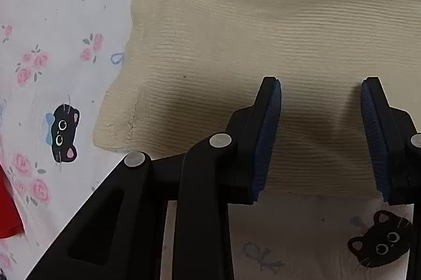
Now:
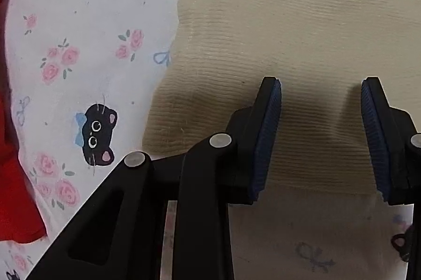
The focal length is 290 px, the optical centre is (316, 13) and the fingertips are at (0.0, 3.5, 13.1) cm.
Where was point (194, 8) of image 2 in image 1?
[144, 8]
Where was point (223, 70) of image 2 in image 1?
[169, 67]
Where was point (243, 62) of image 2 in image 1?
[190, 59]
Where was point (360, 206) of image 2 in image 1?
[315, 207]
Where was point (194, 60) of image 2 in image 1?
[144, 59]
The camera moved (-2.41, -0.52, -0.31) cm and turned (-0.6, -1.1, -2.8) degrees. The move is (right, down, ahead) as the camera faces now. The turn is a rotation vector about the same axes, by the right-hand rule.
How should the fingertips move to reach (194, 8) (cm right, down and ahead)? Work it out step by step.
Same point in image 1: (144, 8)
Lens distortion: too large to triangulate
Depth by eye ≈ 13.6 cm
Right of the camera ≈ -6.1 cm
Down from the camera ≈ -0.3 cm
From the fingertips = (right, down, depth) − fingertips = (-6.1, -0.3, 13.6) − (0.0, 3.5, 13.1) = (-6.1, -3.8, 0.5) cm
Would closing now pinch that exact spot? no
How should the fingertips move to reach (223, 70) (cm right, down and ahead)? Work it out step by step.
Same point in image 1: (169, 67)
Lens distortion: too large to triangulate
Depth by eye ≈ 12.3 cm
Right of the camera ≈ -4.2 cm
Down from the camera ≈ 2.5 cm
From the fingertips = (right, down, depth) − fingertips = (-4.2, 2.5, 12.3) − (0.0, 3.5, 13.1) = (-4.2, -1.0, -0.8) cm
Would closing now pinch that exact spot? maybe
